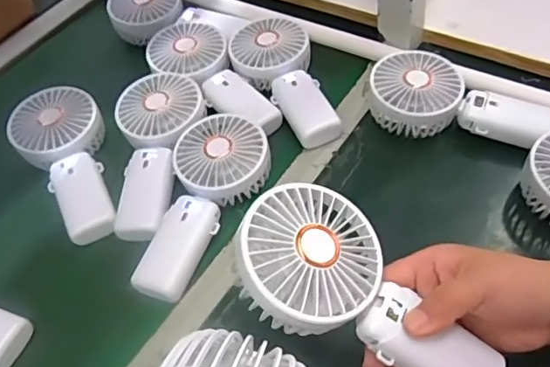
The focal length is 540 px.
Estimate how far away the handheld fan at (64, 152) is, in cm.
54.1
